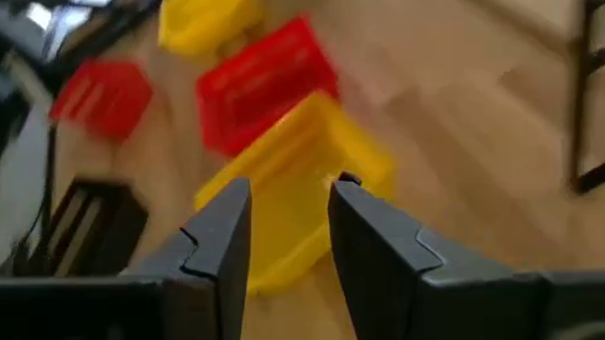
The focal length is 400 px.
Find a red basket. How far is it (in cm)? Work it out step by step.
Pixel: (102, 100)
Endpoints: (91, 130), (115, 62)
Size in the image = √((115 - 91)² + (130 - 62)²) = 72 px
Real size ≈ 10.5 cm
Distance from the camera = focal length × real size / size in the image = 400 × 10.5 / 72 = 58.3 cm
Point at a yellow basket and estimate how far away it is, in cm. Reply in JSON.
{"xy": [212, 6], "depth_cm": 60.3}
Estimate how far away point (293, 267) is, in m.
0.323
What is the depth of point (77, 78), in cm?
63.2
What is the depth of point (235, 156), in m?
0.409
